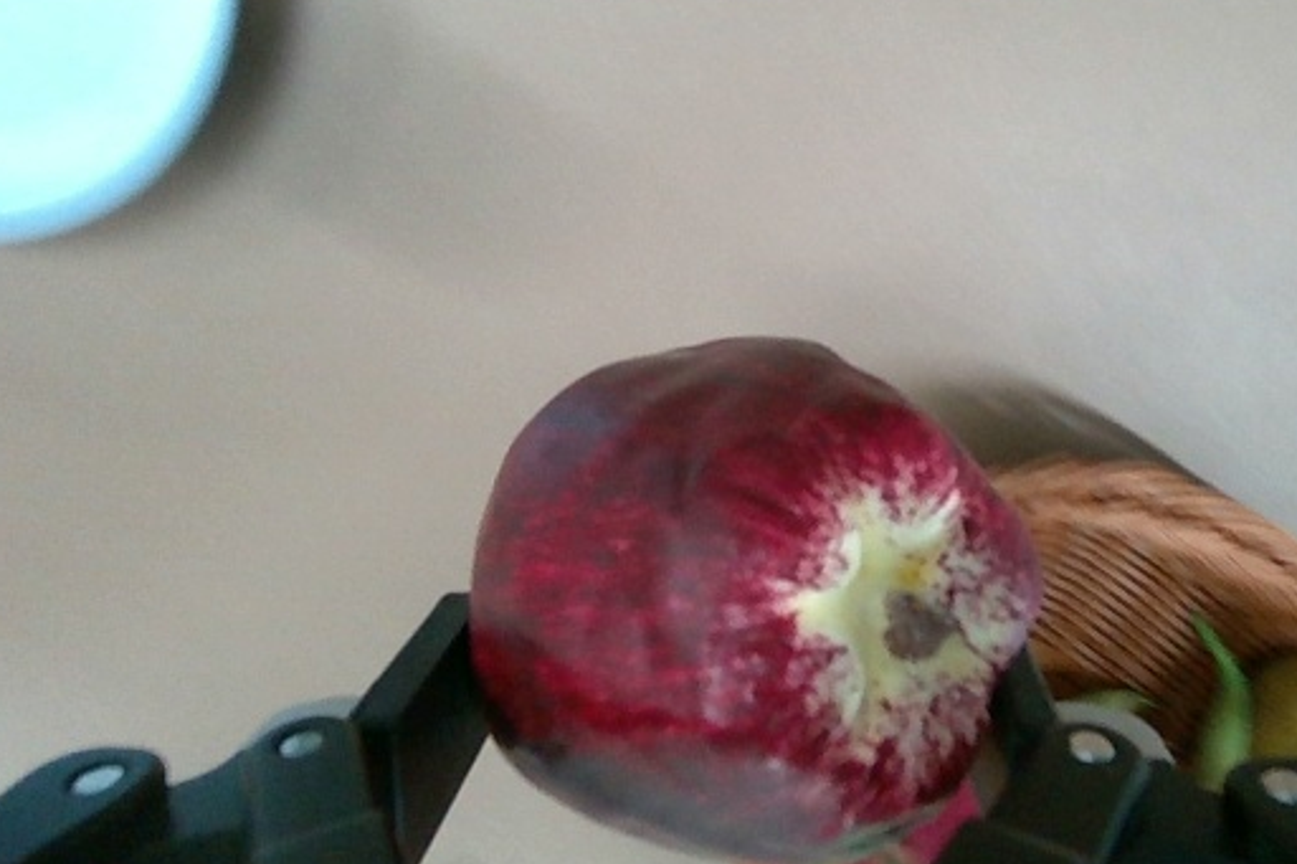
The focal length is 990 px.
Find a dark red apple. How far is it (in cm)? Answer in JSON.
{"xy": [753, 604], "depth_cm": 11.4}
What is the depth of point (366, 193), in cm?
35.9
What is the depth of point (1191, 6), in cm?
35.7
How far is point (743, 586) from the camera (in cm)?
11.5
